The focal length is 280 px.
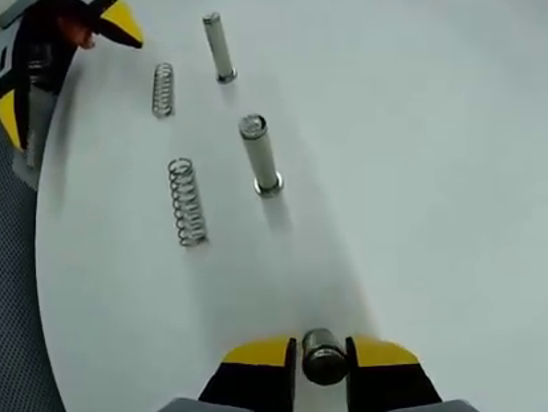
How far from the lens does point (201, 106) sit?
0.196 meters

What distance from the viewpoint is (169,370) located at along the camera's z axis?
0.433 ft

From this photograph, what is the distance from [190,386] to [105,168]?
16.2 centimetres

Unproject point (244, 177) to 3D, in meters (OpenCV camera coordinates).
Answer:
(-0.018, -0.017, 0.170)

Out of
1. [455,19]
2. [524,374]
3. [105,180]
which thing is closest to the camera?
[524,374]

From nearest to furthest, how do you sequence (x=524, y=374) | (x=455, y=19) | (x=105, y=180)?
(x=524, y=374)
(x=105, y=180)
(x=455, y=19)

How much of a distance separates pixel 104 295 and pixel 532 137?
0.356 meters

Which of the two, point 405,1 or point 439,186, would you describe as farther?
point 405,1

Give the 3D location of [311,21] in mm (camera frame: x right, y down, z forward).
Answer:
(30, -177, 228)

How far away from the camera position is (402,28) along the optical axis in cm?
22.0

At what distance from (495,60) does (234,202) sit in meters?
0.301

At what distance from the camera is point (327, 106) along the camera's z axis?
0.184 metres

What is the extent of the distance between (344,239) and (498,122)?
0.560ft

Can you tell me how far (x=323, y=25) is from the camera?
0.735 feet

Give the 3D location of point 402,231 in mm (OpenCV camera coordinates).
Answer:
(73, 14, 147)

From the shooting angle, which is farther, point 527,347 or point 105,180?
point 105,180

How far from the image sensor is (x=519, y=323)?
115 mm

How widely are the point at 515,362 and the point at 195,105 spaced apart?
286 mm

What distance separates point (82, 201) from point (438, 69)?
1.016 feet

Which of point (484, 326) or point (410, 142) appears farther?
point (410, 142)

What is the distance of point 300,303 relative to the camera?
139 mm

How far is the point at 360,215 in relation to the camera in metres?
0.153

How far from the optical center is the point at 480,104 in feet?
0.585
